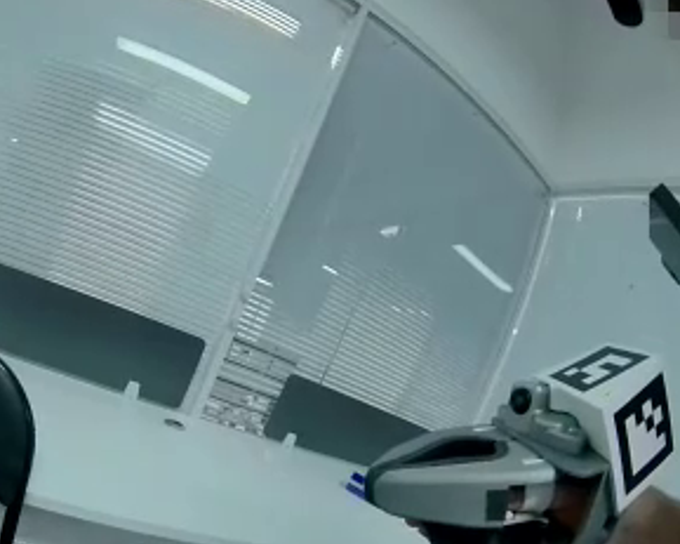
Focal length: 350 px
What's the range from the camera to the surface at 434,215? about 1487 mm
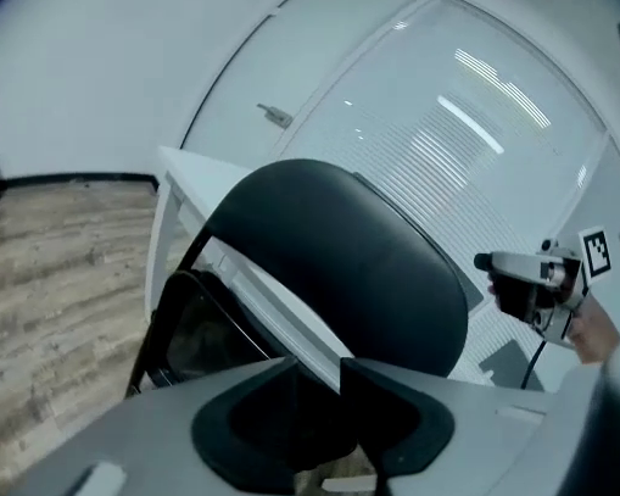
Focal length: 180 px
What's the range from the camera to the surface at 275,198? about 233 mm
